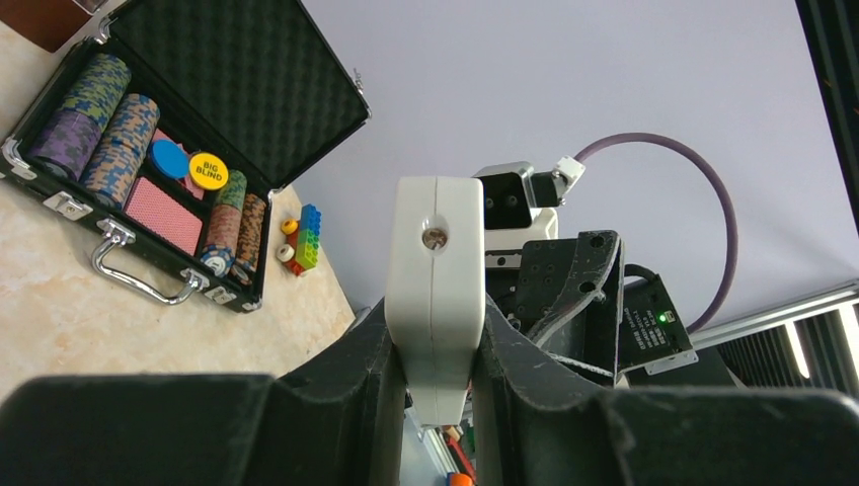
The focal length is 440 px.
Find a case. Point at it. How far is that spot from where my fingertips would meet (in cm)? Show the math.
Where the fingertips would meet: pixel (436, 300), depth ~ 14.9 cm
Case: pixel (240, 71), depth ~ 58.1 cm
Forward = object depth - fingertip depth = 58.1 - 14.9 = 43.2 cm
Right of the fingertips ~ -26.2 cm
Down from the fingertips ~ -24.9 cm
Total distance = sqrt(forward**2 + right**2 + down**2) = sqrt(43.2**2 + (-26.2)**2 + (-24.9)**2) = 56.3 cm
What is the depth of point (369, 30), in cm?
83.2
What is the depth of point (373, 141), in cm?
88.0
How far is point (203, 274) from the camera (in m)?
0.49
